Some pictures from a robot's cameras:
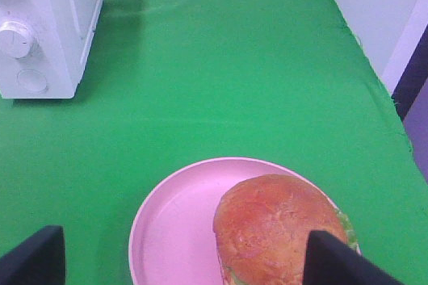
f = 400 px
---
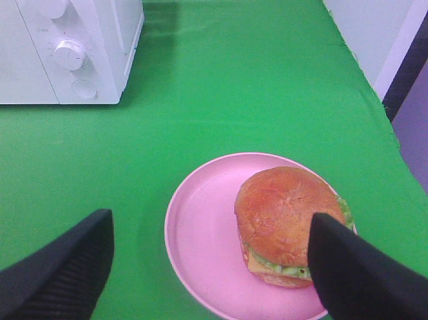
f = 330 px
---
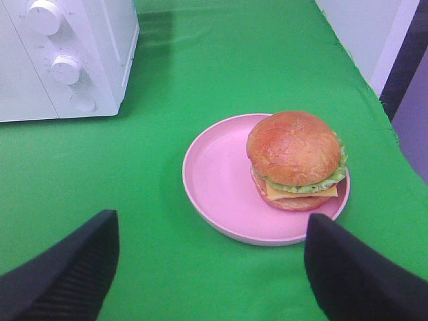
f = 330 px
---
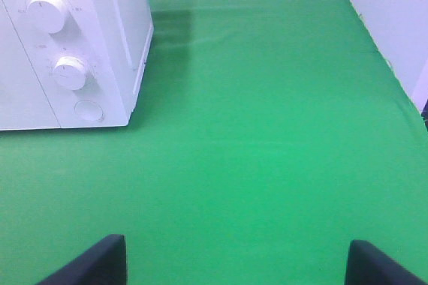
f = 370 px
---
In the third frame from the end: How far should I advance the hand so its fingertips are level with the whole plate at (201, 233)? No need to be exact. Approximately 9 inches
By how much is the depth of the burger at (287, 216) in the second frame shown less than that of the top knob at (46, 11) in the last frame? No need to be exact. 4 inches
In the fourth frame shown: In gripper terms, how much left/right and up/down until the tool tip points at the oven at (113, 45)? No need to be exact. Left 6 inches; up 2 inches
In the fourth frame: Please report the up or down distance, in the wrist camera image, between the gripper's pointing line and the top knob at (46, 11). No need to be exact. Up 3 inches
